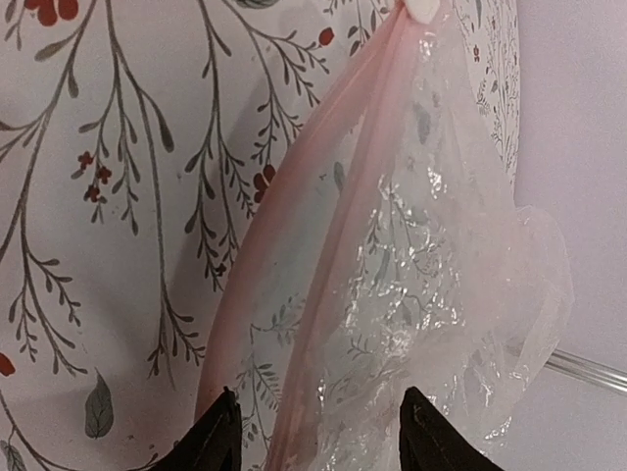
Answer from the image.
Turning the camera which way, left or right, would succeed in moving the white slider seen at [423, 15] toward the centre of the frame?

right

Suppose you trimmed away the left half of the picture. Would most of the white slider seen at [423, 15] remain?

yes

